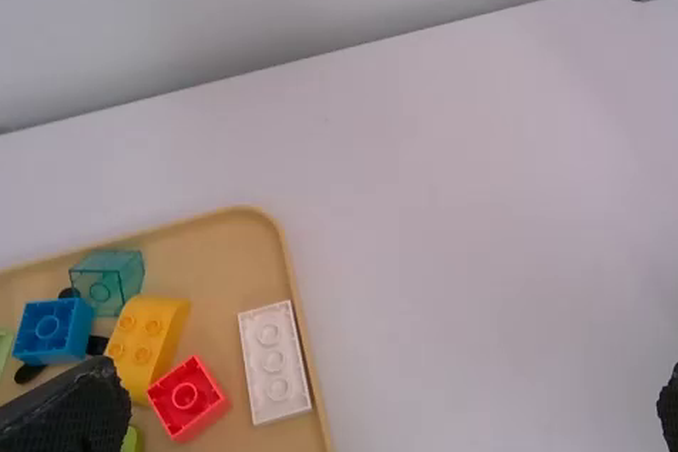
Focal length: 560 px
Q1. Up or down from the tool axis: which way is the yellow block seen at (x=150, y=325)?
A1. For pointing at the yellow block seen at (x=150, y=325), the required vertical shift in the gripper's own frame is down.

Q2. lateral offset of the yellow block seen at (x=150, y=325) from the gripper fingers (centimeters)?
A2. The TCP must translate sideways to align with the yellow block seen at (x=150, y=325), by 13.8 cm to the left.

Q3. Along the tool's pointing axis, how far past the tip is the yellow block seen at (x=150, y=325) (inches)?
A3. Along where the gripper points, the separation between its tips and the yellow block seen at (x=150, y=325) is 7.2 in.

